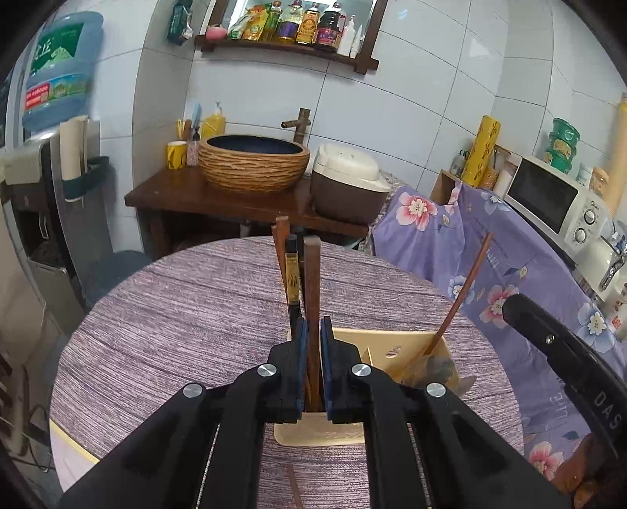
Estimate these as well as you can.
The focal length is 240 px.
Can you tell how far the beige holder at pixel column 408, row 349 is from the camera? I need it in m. 0.199 m.
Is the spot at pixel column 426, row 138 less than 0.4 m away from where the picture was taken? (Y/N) N.
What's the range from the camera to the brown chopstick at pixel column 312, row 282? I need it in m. 0.110 m.
